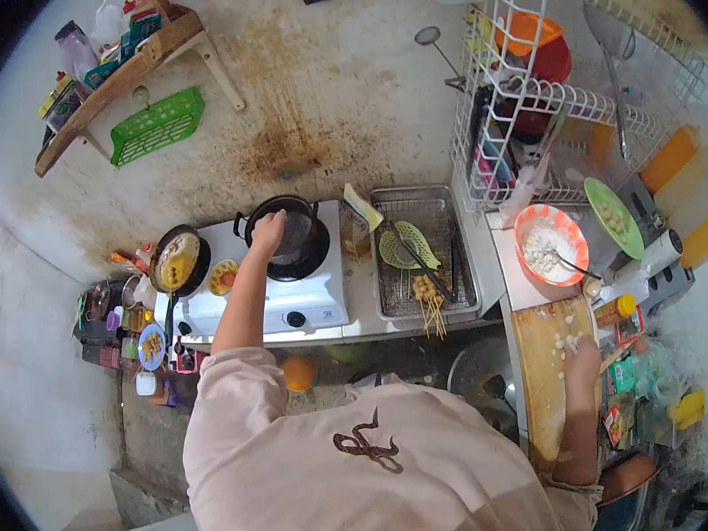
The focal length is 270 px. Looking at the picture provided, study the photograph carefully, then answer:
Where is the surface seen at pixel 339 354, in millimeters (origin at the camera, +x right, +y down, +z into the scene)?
(-74, 428, 1264)

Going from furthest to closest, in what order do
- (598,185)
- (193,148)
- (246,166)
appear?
(246,166)
(193,148)
(598,185)

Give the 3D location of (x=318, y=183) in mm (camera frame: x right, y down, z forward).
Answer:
(-112, -257, 828)

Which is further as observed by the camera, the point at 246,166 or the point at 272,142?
the point at 246,166

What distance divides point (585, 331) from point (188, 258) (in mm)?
1147

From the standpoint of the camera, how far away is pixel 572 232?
443 millimetres

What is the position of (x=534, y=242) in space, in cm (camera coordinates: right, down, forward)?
(39.5, -5.4, 50.0)

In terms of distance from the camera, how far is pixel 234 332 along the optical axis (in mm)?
366

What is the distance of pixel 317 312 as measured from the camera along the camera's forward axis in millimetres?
728

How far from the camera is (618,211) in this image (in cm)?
36.8

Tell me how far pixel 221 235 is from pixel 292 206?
0.259m

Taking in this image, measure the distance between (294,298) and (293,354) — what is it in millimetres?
659

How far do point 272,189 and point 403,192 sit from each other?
43.6cm

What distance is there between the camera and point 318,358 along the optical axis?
127.7cm

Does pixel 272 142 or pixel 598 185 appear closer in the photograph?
pixel 598 185

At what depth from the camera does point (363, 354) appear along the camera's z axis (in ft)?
4.201

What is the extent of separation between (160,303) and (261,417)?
0.830 metres

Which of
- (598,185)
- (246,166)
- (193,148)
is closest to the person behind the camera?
(598,185)

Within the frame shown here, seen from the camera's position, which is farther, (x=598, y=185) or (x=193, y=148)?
(x=193, y=148)

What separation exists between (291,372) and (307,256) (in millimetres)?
781

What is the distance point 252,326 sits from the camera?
388 millimetres

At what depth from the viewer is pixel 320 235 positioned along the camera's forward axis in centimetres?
78.0

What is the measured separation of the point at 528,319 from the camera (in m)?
0.436
